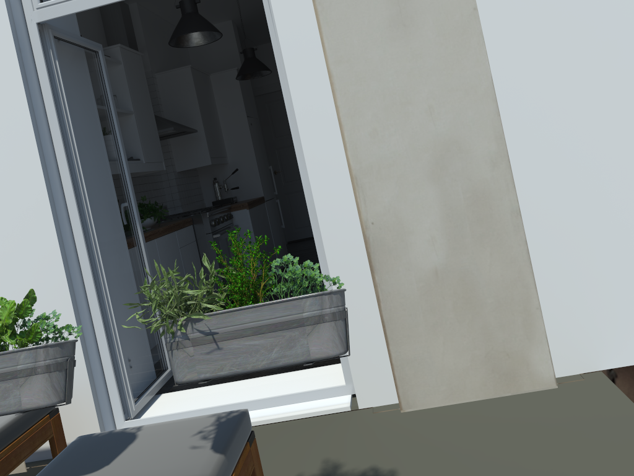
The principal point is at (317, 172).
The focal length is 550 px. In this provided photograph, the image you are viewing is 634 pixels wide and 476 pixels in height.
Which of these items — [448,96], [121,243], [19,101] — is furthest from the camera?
[121,243]

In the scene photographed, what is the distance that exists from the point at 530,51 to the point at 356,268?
1.17 m

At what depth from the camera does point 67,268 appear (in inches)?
100

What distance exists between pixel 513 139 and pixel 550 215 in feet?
1.15

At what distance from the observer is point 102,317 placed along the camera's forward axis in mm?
2684

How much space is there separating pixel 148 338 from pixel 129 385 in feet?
17.4

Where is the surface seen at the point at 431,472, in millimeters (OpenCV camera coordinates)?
(384, 1001, 1823)

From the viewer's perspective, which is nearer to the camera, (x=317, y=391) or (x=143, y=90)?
(x=317, y=391)

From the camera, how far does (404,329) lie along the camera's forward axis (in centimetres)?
227

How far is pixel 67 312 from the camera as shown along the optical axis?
2.53 m

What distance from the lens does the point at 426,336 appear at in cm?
226

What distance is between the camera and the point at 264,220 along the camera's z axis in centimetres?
602

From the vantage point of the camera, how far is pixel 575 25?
7.32 ft

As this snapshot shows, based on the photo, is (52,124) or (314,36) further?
(52,124)

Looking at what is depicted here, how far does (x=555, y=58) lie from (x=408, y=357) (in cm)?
138

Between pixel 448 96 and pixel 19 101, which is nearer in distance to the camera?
pixel 448 96

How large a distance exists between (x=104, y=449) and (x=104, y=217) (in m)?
8.49

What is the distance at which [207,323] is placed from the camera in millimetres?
1341

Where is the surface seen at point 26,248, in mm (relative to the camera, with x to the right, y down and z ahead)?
(-1357, 351, 2545)

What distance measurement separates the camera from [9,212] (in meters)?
2.55

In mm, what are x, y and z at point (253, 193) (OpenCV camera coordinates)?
(-725, 230, 6231)

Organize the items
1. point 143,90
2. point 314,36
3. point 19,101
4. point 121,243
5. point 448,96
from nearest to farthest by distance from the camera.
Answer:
1. point 448,96
2. point 314,36
3. point 19,101
4. point 143,90
5. point 121,243

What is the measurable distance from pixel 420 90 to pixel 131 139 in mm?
2886
